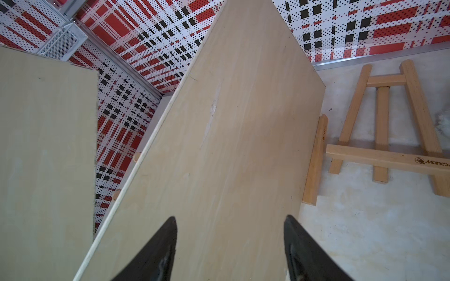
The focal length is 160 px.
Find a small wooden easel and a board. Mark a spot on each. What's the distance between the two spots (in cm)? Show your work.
Small wooden easel: at (403, 162), depth ≈ 27.4 cm
Board: at (222, 165), depth ≈ 21.1 cm
Difference in the image plane ≈ 31.5 cm
Depth difference = 27.4 - 21.1 = 6.3 cm
Distance = sqrt(difference in the image plane^2 + depth difference^2) = sqrt(31.5^2 + 6.3^2) = 32.1 cm
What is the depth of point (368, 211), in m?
0.303
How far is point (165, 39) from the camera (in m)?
0.624
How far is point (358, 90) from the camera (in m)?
0.381
